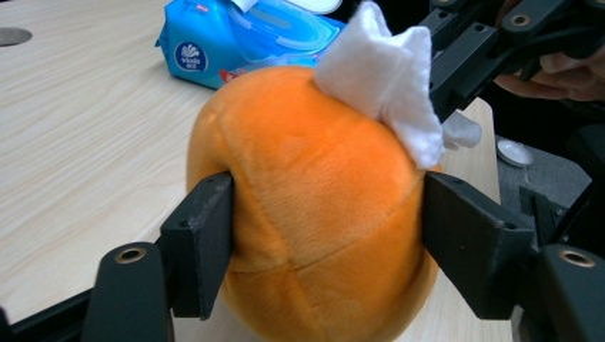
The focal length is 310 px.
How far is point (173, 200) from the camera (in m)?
0.213
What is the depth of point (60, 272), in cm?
16.7
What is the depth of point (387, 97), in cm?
9.8
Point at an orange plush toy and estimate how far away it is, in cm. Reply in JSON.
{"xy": [330, 275], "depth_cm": 7.9}
